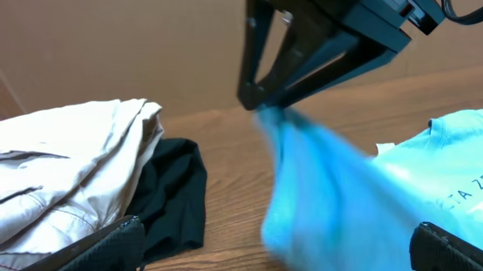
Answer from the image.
| left or right the black garment at 167,205 | left |
| depth of the black garment at 167,205 | 33.3 cm |
